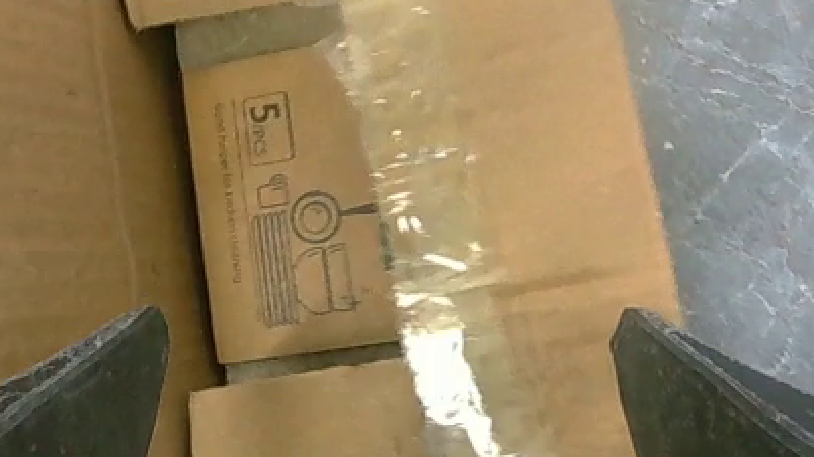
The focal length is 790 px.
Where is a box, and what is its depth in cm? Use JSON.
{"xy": [296, 278], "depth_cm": 18.9}
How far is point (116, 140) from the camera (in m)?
0.177
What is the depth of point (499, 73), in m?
0.161
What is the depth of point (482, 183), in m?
0.158
